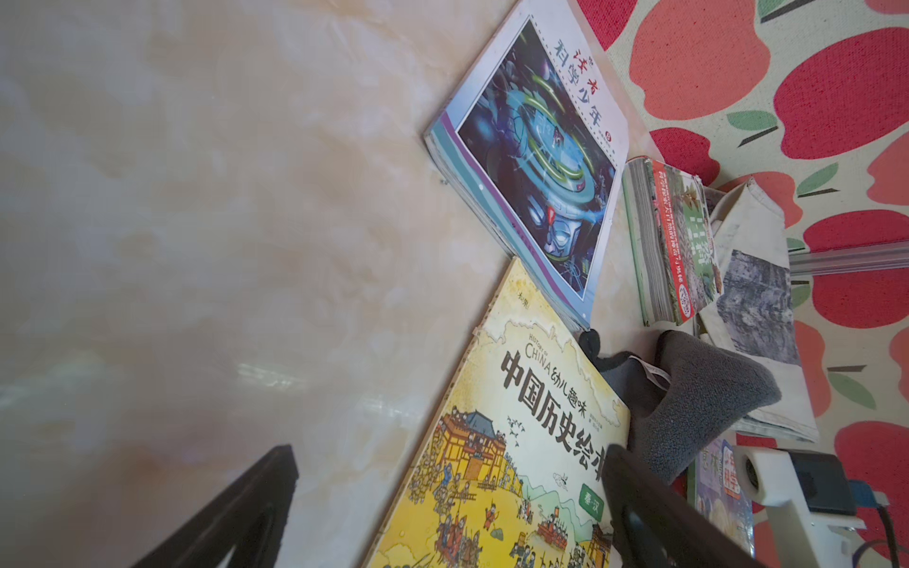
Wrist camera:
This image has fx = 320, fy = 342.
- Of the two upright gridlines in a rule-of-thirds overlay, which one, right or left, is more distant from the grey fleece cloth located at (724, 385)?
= left
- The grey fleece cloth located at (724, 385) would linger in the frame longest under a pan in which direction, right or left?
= right
